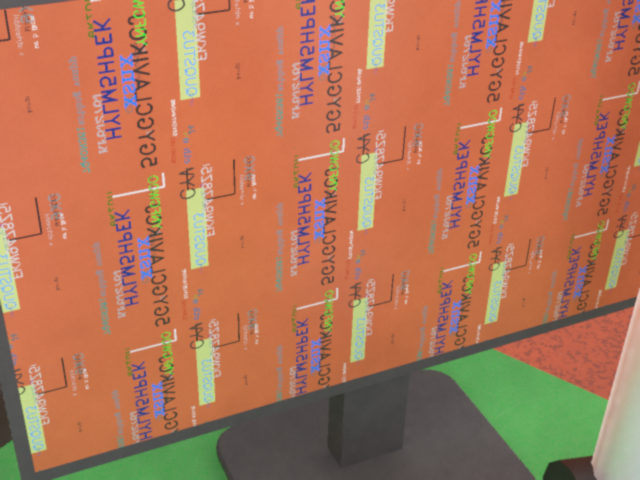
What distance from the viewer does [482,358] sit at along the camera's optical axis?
34.77 inches

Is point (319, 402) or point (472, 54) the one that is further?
point (319, 402)

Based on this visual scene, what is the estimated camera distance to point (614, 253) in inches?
29.15

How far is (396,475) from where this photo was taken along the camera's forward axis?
0.750m

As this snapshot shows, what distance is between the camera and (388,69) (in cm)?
56.2

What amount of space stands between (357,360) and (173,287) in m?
0.164

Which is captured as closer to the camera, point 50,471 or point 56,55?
point 56,55

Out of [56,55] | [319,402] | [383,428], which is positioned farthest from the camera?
[319,402]

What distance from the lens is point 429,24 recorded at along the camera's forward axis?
55.8cm

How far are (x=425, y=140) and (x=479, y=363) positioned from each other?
0.335 meters

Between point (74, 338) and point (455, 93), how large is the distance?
274mm

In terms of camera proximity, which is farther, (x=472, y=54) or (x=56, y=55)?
(x=472, y=54)

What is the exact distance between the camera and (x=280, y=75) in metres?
0.534

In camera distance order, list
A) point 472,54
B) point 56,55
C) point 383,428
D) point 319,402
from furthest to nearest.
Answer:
point 319,402 → point 383,428 → point 472,54 → point 56,55

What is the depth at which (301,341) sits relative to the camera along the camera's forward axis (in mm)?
649

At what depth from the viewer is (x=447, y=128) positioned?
60.5 cm

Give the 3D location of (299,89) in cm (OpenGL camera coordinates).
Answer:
(-1.2, 8.5, -54.4)

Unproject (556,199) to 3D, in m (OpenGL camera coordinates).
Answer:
(0.167, 0.029, -0.681)

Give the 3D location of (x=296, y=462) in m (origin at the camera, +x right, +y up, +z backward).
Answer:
(-0.019, -0.175, -0.758)

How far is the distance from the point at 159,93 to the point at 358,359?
262 millimetres

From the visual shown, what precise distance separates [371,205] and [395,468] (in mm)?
249

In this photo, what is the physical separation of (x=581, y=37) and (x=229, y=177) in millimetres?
244

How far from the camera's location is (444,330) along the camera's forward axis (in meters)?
0.704
